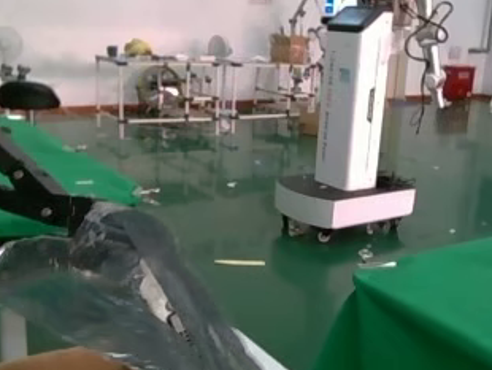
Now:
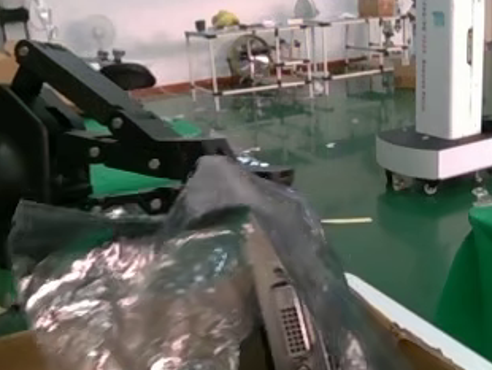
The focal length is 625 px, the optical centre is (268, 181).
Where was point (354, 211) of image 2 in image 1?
[249, 253]
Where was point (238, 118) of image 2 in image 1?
[142, 147]
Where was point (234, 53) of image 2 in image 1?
[143, 82]
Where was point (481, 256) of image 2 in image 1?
[362, 315]
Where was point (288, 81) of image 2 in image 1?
[195, 116]
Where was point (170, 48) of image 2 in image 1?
[79, 70]
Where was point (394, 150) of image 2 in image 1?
[292, 196]
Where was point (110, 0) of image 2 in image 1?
[20, 14]
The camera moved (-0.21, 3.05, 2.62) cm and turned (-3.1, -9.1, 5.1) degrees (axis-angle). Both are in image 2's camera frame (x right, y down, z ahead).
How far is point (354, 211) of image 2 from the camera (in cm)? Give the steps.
Same point in image 1: (249, 253)
Lens distortion: small
With the camera's turn undone = (249, 253) rotated by (3.1, 9.1, -5.1) degrees = (353, 216)
Parallax in y = 216 − 211 = 5 px, too small to triangulate
Depth by eye ≈ 308.9 cm
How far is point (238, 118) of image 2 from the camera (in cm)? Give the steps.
Same point in image 1: (142, 147)
Lens distortion: small
With the camera's turn undone = (142, 147) rotated by (3.1, 9.1, -5.1) degrees = (239, 121)
Parallax in y = 121 − 118 = 3 px, too small to triangulate
Depth by eye ≈ 532.6 cm
